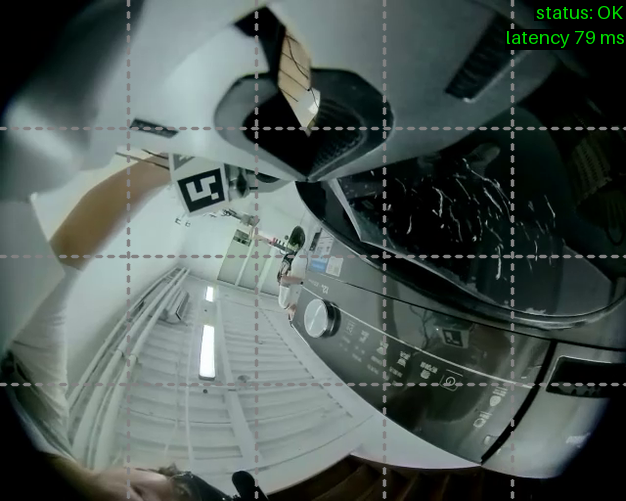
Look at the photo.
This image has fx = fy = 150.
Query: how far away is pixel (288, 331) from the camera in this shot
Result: ~3.99 metres
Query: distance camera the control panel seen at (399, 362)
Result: ~0.12 metres
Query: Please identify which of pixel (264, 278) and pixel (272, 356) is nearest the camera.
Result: pixel (272, 356)
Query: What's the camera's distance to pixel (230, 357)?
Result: ~2.07 metres
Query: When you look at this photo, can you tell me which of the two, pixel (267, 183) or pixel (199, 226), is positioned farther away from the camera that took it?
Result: pixel (199, 226)
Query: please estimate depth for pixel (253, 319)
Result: ~3.93 metres
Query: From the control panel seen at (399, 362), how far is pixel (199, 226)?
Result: ~5.71 metres
